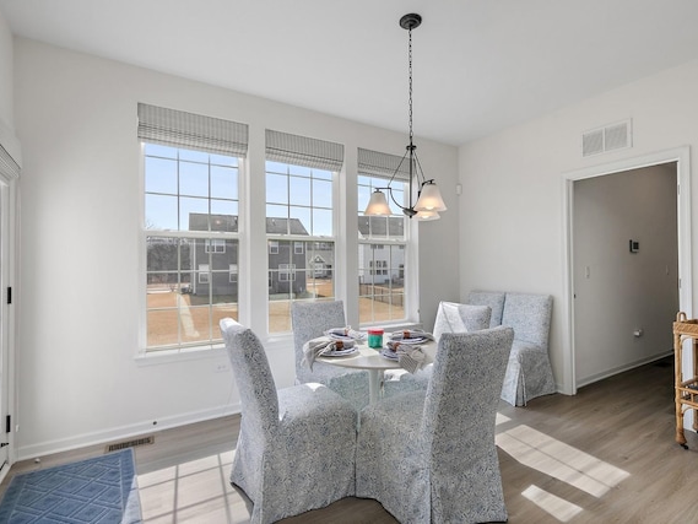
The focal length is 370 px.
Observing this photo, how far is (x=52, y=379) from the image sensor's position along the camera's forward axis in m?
2.57

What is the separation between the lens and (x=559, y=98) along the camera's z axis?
11.6 ft

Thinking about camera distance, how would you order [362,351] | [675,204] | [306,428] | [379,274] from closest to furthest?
[306,428] < [362,351] < [379,274] < [675,204]

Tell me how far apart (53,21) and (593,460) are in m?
4.53

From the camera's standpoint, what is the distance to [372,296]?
419 centimetres

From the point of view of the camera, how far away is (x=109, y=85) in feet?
9.16

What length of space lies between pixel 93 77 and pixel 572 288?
459 centimetres

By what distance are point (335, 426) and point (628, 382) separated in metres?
3.68

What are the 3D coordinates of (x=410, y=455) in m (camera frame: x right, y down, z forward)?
(0.30, 0.95, 1.81)

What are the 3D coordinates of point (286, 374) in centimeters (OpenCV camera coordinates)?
(-61, 110, 357)

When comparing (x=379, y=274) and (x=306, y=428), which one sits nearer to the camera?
(x=306, y=428)

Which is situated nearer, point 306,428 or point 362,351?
point 306,428

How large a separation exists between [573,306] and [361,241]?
228cm

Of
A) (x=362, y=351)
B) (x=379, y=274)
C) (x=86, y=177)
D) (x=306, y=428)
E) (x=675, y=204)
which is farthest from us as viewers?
(x=675, y=204)

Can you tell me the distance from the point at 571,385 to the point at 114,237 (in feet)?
14.3

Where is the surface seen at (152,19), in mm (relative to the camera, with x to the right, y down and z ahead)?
(-1252, -1548, 2337)

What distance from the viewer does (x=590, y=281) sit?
4036 mm

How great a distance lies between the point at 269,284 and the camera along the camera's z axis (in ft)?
11.5

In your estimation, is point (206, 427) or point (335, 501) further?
point (206, 427)

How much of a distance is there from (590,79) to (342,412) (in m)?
3.37

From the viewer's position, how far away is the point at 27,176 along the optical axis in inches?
99.0

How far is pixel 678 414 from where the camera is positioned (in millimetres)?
2659

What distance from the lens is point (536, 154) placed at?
3.99m
